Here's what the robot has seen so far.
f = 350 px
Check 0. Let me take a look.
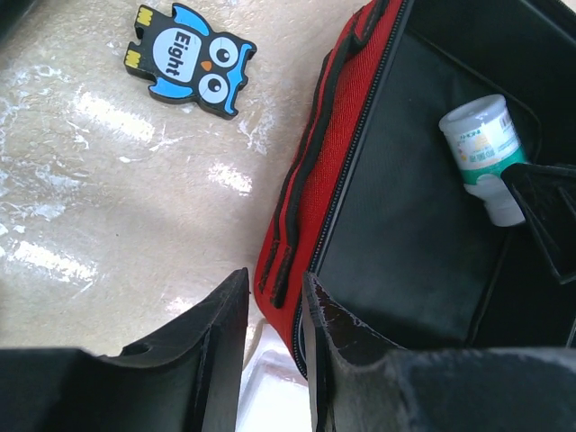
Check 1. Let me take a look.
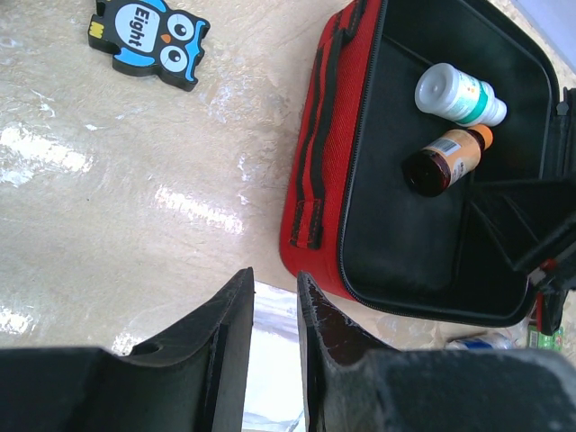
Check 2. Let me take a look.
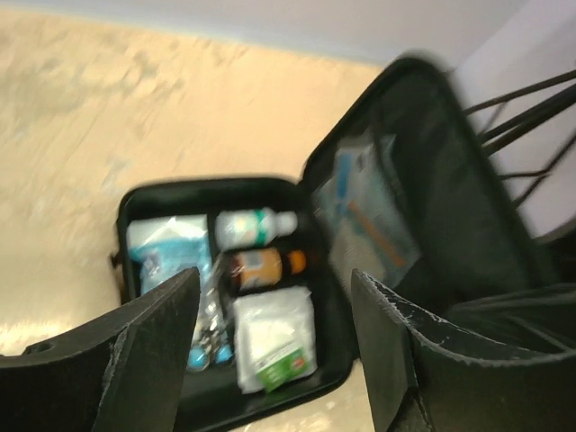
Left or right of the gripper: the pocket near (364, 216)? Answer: Hmm, right.
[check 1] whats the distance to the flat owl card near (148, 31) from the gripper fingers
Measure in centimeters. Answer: It's 18.8 cm.
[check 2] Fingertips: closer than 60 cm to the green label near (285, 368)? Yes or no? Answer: Yes
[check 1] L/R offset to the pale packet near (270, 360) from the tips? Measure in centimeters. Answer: 1.0 cm left to line up with the pale packet near (270, 360).
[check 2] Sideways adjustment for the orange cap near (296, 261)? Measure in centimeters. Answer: Roughly 1.4 cm right for the orange cap near (296, 261).
